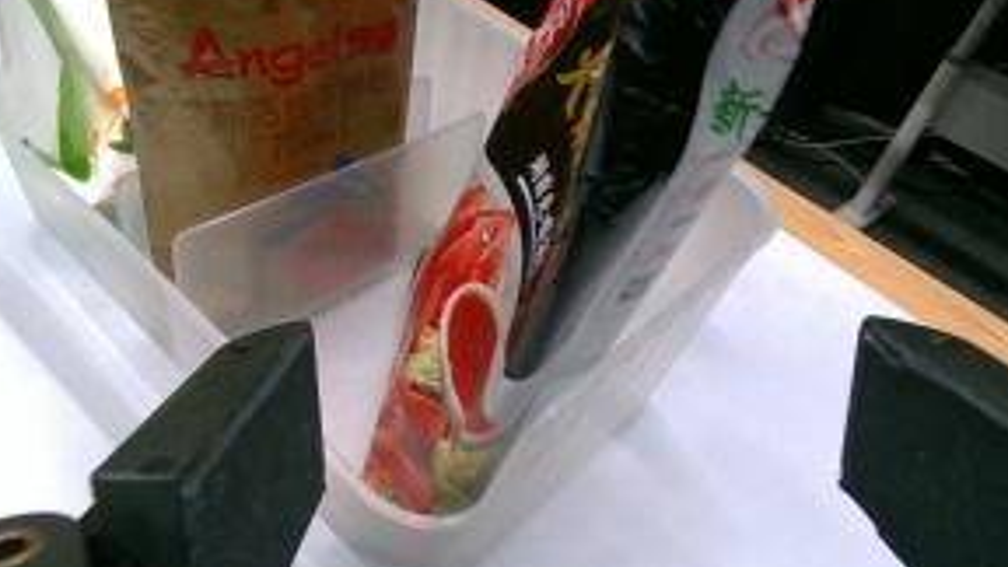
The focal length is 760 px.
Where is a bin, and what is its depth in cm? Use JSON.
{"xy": [617, 365], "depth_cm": 17.3}
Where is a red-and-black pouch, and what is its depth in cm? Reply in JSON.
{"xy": [617, 117], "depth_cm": 11.0}
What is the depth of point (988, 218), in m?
1.771
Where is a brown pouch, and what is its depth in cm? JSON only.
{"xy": [274, 50], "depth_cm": 19.8}
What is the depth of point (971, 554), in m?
0.078
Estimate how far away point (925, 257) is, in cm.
160.5
